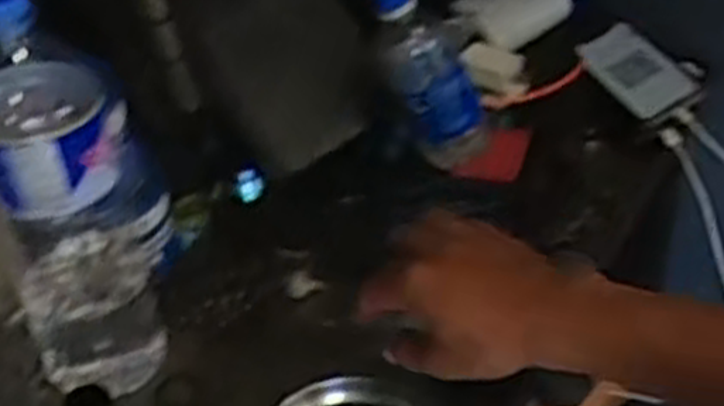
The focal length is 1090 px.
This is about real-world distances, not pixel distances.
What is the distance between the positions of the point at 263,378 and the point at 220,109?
0.770 ft

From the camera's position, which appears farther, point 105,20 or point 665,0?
point 665,0

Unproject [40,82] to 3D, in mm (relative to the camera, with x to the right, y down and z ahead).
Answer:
(-204, -75, 736)

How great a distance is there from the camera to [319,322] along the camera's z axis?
900mm

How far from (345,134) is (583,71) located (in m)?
0.256

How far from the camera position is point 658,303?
56.6 centimetres

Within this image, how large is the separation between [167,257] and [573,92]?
40.0cm

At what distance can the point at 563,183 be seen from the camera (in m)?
0.970

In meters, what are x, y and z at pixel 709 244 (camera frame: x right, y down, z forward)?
(0.355, 0.041, 1.086)

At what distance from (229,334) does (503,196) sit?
0.263m

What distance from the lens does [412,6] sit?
0.874 metres

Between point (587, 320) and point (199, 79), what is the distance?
0.475 meters

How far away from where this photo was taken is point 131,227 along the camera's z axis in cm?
88.8

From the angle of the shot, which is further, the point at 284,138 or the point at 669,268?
the point at 669,268

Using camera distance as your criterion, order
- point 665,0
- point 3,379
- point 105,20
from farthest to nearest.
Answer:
point 665,0, point 105,20, point 3,379

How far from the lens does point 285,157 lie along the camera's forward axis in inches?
37.99

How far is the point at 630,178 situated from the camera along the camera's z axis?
101.9 cm

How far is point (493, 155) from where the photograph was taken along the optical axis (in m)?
0.937

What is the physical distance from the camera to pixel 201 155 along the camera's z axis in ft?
3.239

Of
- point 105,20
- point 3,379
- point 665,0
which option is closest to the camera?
point 3,379

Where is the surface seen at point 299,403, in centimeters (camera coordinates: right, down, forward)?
(-4.5, 14.5, 78.5)

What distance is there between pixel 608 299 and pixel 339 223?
398 mm
